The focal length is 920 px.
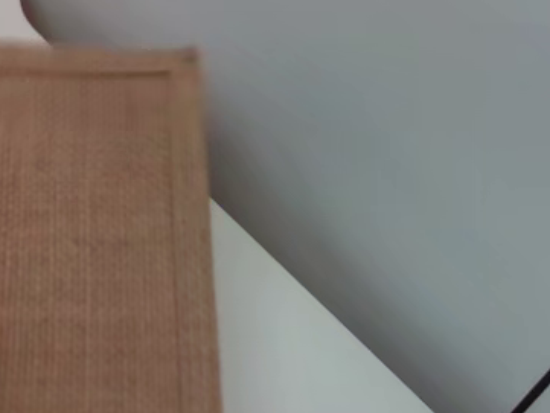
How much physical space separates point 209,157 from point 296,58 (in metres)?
0.10

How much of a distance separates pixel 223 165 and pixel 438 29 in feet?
0.57

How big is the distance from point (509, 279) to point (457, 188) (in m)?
0.04

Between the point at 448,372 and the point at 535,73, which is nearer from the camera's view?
the point at 535,73

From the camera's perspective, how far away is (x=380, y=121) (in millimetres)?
391

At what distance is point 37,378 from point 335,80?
17.3 centimetres

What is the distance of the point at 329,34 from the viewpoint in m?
0.39

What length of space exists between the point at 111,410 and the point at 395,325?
164 millimetres

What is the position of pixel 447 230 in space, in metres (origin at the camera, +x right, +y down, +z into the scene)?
(0.074, 0.010, 0.392)

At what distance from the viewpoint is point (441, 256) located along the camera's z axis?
1.315 feet

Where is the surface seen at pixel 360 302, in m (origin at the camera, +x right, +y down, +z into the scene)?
(0.042, 0.048, 0.456)

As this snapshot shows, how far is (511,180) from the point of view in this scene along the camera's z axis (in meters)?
0.35

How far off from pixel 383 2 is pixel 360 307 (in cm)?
16.3

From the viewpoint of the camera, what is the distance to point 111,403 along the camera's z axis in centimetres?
33.2

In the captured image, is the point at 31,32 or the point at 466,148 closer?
the point at 466,148

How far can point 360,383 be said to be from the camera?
41.8 cm

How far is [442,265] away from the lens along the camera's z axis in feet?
1.32

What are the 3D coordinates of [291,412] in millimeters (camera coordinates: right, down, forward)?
(7, 89, 400)

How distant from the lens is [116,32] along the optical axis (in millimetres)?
507

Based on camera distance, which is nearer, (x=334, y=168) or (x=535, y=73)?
(x=535, y=73)

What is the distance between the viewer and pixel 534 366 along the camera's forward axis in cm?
39.0
